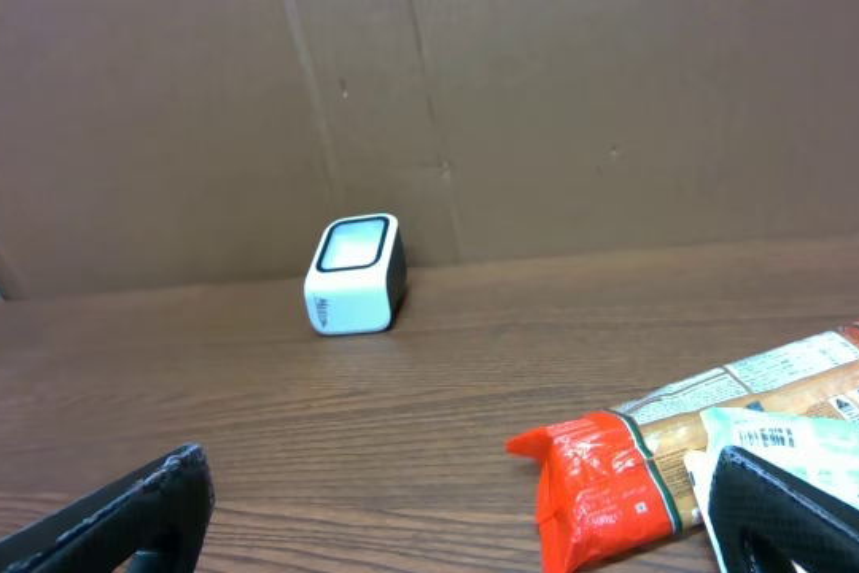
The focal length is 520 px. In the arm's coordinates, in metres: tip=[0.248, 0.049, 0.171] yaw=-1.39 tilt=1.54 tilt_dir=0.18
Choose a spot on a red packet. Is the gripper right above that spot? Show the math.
Red packet: pixel (652, 468)
Spot straight below the gripper: below the picture
Offset right in the picture ≈ 0.079 m
Offset up in the picture ≈ 0.133 m
Picture right, in the arm's axes = (cos(yaw), sin(yaw)) = (cos(-1.39), sin(-1.39)) = (0.180, -0.984)
Picture up, in the arm's axes = (-sin(yaw), cos(yaw)) = (0.984, 0.180)
Move = offset right × picture right + offset up × picture up = 0.079 × (0.180, -0.984) + 0.133 × (0.984, 0.180) = (0.145, -0.054) m
Target = tip + move = (0.248, 0.049) + (0.145, -0.054) = (0.393, -0.005) m
Length of the move = √(0.145² + (-0.054)²) = 0.155 m
Lined up (within 0.02 m)? 0.155 ≥ 0.02, so no
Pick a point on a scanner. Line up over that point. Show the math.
Scanner: pixel (357, 274)
Spot straight below the gripper: below the picture
Offset right in the picture ≈ -0.126 m
Offset up in the picture ≈ 0.396 m
Picture right, in the arm's axes = (cos(yaw), sin(yaw)) = (cos(-1.39), sin(-1.39)) = (0.180, -0.984)
Picture up, in the arm's axes = (-sin(yaw), cos(yaw)) = (0.984, 0.180)
Move = offset right × picture right + offset up × picture up = -0.126 × (0.180, -0.984) + 0.396 × (0.984, 0.180) = (0.367, 0.195) m
Target = tip + move = (0.248, 0.049) + (0.367, 0.195) = (0.615, 0.244) m
Length of the move = √(0.367² + 0.195²) = 0.416 m
Lined up already (within 0.02 m)? 0.416 ≥ 0.02, so no
